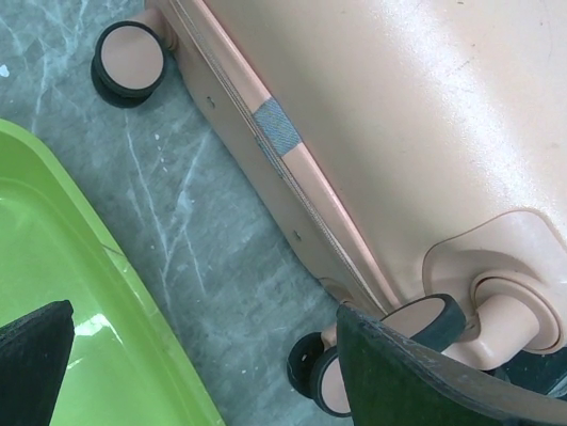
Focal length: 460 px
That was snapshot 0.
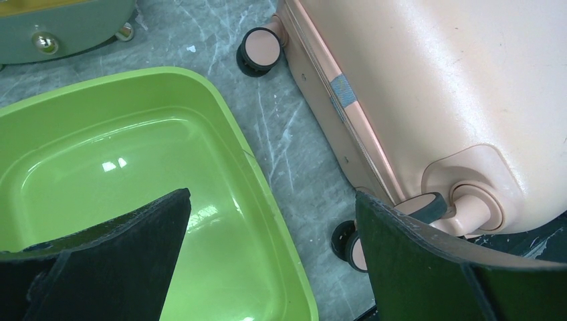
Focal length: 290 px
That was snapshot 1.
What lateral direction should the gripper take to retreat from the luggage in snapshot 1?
Left.
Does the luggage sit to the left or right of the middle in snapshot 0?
Right.
